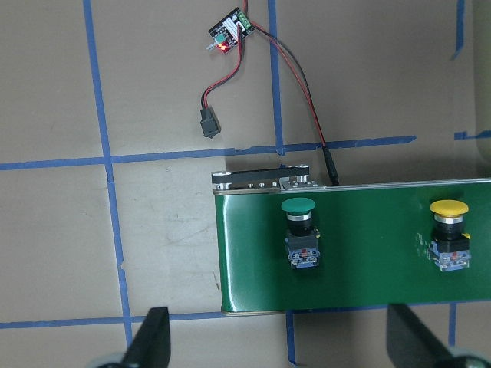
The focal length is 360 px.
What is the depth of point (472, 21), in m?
0.461
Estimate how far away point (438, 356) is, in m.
0.109
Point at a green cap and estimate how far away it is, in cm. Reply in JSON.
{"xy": [297, 206], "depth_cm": 41.5}
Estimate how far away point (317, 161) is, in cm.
49.1
